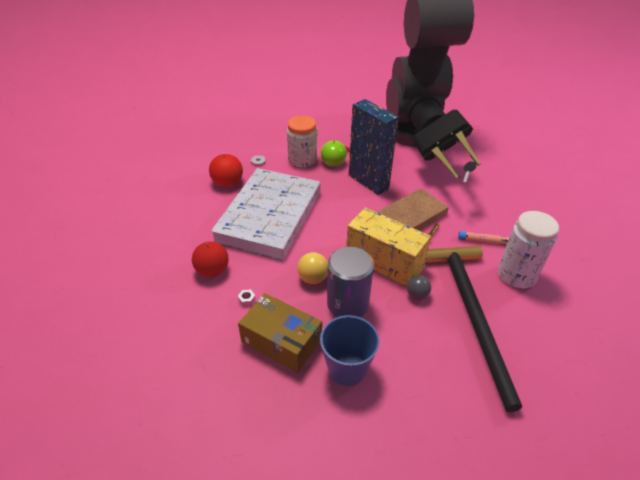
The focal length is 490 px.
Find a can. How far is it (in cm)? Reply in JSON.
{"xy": [349, 281], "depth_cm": 76.9}
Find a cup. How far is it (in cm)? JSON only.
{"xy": [349, 348], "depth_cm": 78.6}
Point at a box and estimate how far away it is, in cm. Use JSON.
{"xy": [372, 145], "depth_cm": 102.2}
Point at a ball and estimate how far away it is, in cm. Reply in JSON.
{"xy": [419, 287], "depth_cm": 84.7}
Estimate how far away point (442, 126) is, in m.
1.065
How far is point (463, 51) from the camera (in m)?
1.636
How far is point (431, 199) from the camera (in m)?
1.043
